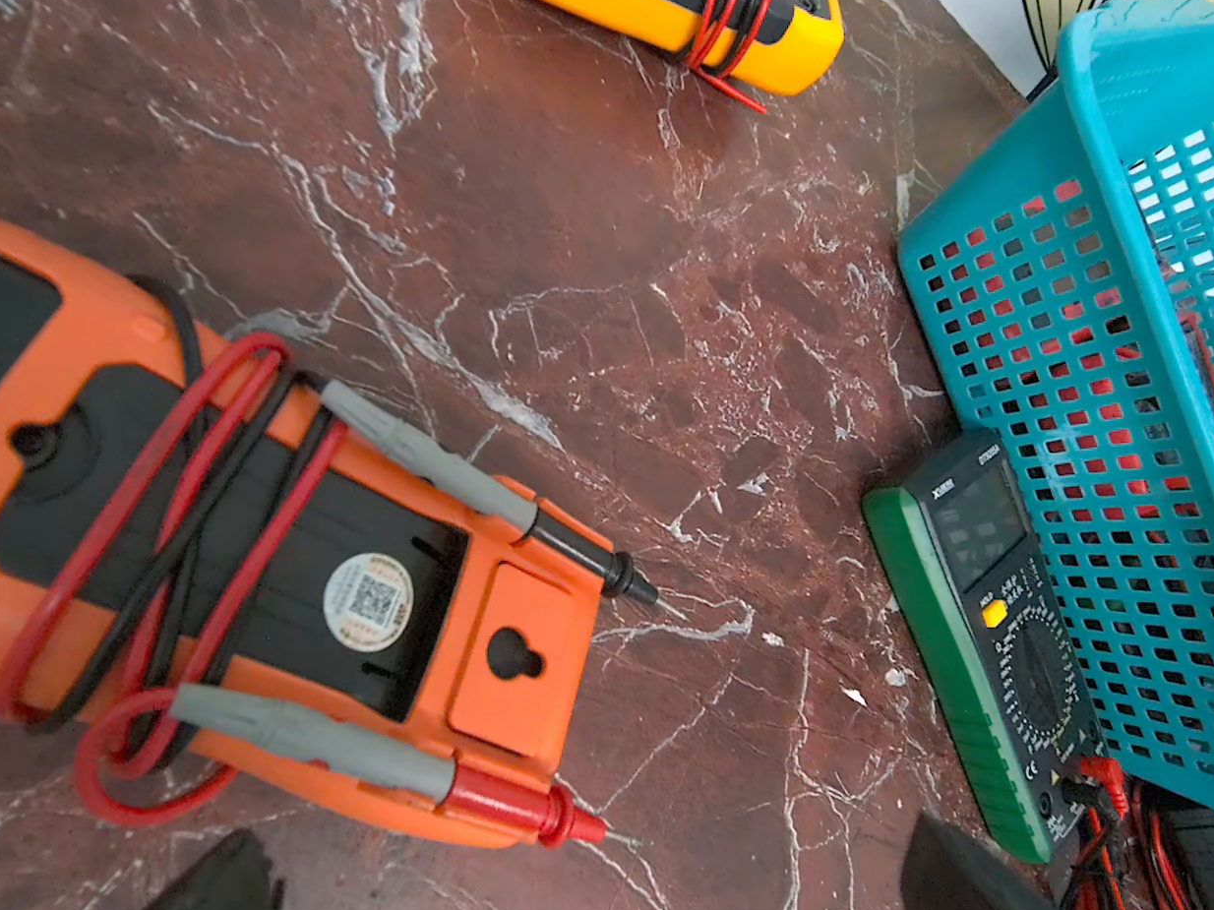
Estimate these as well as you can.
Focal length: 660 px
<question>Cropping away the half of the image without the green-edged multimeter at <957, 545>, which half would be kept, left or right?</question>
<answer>Right</answer>
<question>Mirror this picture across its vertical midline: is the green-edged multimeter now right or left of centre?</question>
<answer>Left</answer>
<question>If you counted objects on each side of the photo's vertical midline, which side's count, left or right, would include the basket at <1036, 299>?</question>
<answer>Right</answer>
